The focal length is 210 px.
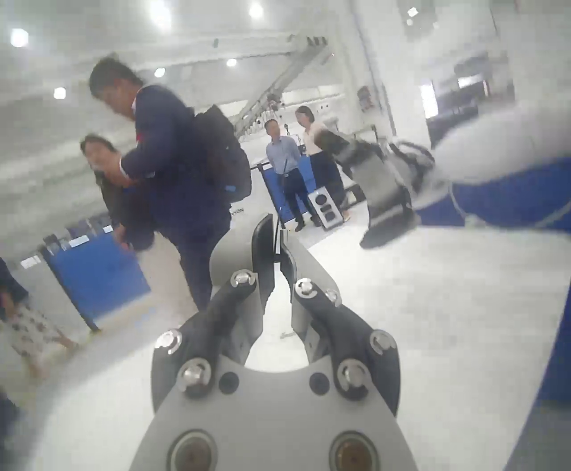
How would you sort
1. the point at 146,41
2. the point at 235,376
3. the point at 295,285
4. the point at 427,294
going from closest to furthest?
the point at 235,376 → the point at 295,285 → the point at 427,294 → the point at 146,41

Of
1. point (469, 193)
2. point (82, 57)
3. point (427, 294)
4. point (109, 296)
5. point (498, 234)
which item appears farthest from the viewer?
point (82, 57)

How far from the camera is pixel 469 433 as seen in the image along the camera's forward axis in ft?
0.591

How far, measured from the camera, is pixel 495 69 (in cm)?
350.7

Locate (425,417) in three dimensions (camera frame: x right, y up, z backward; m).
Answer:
(0.159, -0.193, -0.210)

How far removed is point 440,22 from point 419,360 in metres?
6.037

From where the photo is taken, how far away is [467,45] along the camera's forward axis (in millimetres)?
3530

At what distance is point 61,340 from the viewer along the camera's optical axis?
2.307m

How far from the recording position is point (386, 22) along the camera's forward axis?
3.508 m

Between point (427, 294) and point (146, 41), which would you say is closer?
point (427, 294)

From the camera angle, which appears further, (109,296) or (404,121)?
(404,121)

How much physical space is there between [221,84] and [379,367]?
579.8 centimetres

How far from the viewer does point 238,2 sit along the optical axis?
11.495 feet

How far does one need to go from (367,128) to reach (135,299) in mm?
5098

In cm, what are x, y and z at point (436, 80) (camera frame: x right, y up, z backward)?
(321.3, 309.8, -399.6)

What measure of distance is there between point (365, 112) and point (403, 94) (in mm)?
728

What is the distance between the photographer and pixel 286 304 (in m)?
0.503

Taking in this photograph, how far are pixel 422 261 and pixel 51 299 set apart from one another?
3518 millimetres

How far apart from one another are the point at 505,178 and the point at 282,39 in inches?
222.12

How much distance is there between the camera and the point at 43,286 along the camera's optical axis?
2.247 m

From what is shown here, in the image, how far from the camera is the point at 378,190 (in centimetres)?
24.8

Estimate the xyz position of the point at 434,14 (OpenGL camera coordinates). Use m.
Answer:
(2.966, 4.156, -3.510)
